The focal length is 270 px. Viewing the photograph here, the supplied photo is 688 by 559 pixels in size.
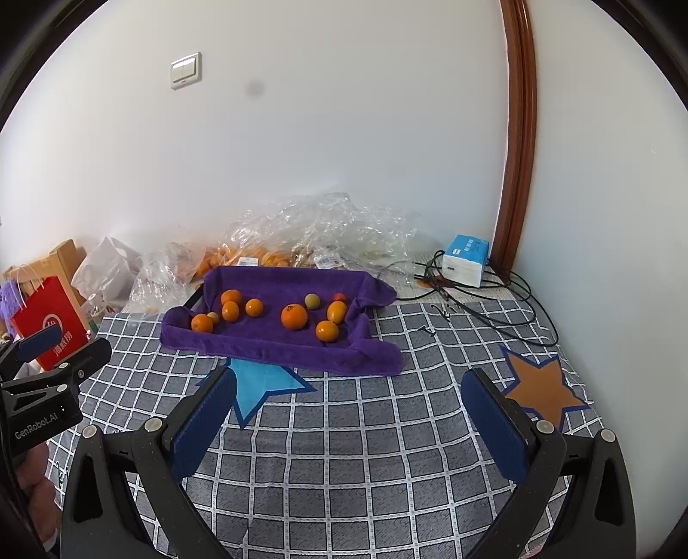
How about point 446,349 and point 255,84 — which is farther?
point 255,84

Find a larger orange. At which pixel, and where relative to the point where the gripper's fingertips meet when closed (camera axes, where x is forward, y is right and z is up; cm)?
(293,317), offset (27.3, -8.6, -0.1)

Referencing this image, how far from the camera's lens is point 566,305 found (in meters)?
0.41

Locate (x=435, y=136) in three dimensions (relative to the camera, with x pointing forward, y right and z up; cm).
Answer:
(50.9, 19.8, 35.8)

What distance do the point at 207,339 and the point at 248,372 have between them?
0.08 m

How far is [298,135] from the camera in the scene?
1.668 ft

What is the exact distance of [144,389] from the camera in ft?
0.97

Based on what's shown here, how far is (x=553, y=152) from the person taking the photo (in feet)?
1.25

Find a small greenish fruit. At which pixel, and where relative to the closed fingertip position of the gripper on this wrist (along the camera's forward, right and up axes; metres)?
(312, 301), offset (0.321, -0.064, 0.022)

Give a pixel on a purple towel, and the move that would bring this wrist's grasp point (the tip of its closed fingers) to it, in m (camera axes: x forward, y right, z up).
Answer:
(275, 346), offset (0.218, -0.101, -0.037)

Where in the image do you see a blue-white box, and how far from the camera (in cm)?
[467, 260], 49.8 cm

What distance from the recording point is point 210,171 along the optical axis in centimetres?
53.8

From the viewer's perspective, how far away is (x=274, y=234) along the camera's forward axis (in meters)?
0.58

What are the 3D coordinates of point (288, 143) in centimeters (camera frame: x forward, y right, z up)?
(51.8, -13.6, 33.7)

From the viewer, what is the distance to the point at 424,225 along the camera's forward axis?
0.63m

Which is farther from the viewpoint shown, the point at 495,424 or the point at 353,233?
the point at 353,233

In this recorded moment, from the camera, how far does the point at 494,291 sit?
1.674ft

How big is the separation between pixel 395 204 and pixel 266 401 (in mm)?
506

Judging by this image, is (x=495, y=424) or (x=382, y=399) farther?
(x=382, y=399)

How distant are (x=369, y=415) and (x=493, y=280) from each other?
437mm

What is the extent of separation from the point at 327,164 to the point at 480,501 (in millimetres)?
652
